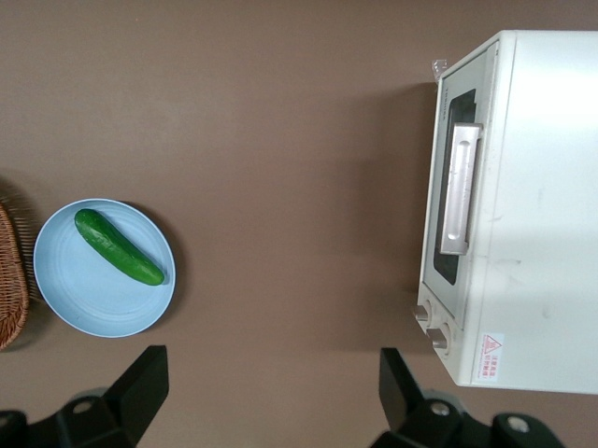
The arm's lateral step to align the jaws with the cream-white oven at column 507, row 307 is 22 centimetres to the right.
Measured along the approach axis, the fingertips are short of the cream-white oven by 20 centimetres.
